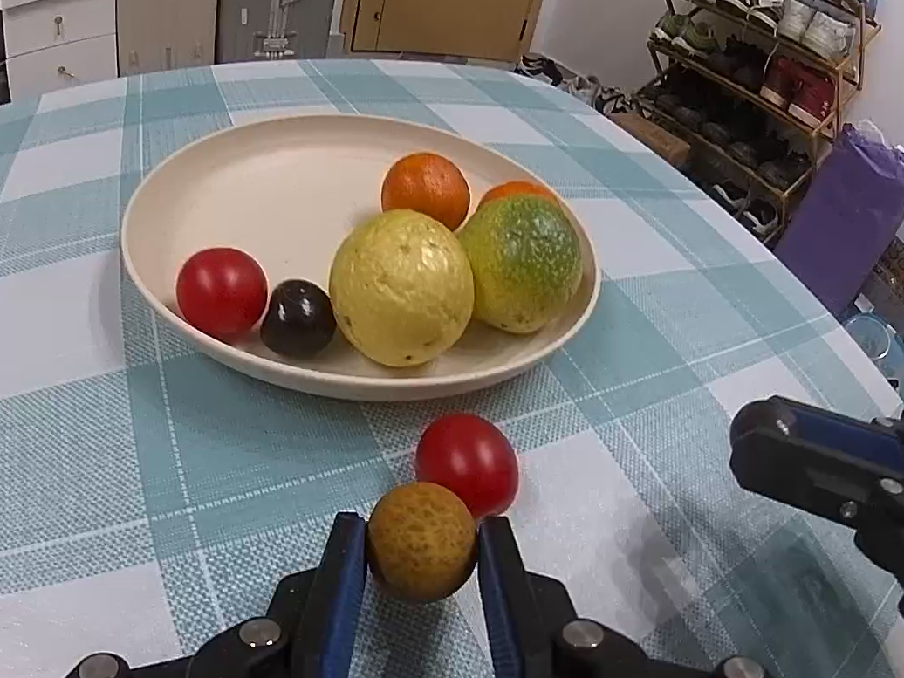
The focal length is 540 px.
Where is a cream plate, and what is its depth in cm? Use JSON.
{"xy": [284, 188], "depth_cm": 24.3}
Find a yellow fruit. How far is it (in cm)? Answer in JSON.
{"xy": [400, 276], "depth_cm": 15.2}
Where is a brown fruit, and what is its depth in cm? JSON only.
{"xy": [419, 523], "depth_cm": 11.5}
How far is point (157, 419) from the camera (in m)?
0.16
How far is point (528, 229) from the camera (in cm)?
17.4
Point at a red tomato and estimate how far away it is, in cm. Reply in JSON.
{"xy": [462, 453], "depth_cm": 14.1}
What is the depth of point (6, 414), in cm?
14.3
